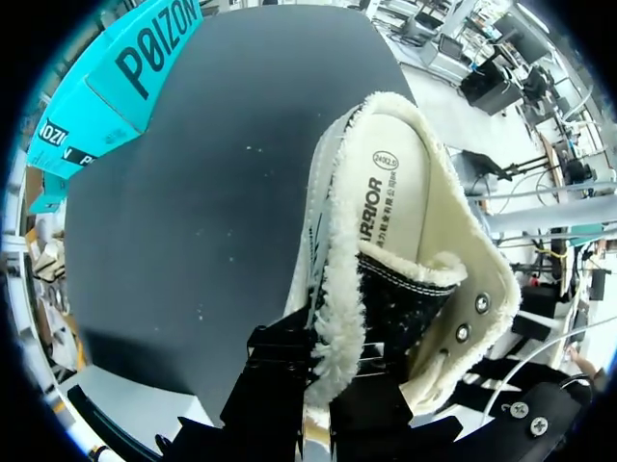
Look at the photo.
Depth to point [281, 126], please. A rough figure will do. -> 21cm.
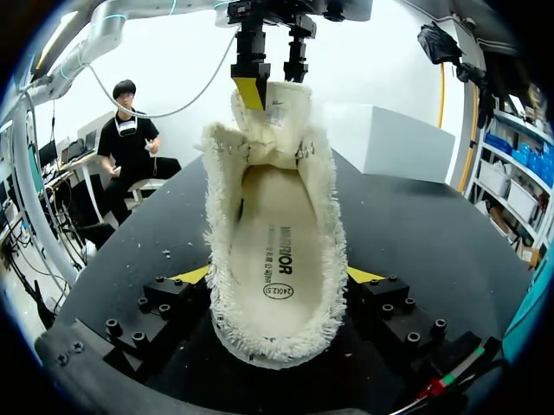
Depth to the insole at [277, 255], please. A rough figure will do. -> 12cm.
